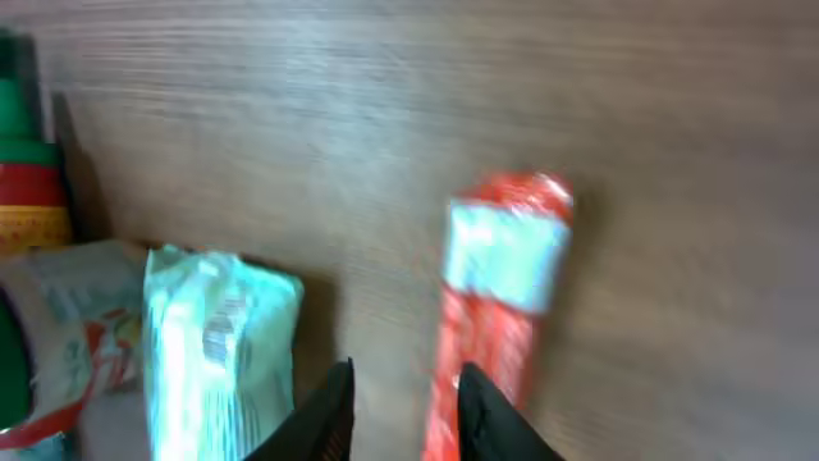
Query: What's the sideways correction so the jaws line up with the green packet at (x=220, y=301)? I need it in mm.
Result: Left: 67 millimeters.
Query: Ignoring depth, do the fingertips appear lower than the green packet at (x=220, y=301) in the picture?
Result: Yes.
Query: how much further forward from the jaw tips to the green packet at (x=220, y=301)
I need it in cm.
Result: 5.4 centimeters.
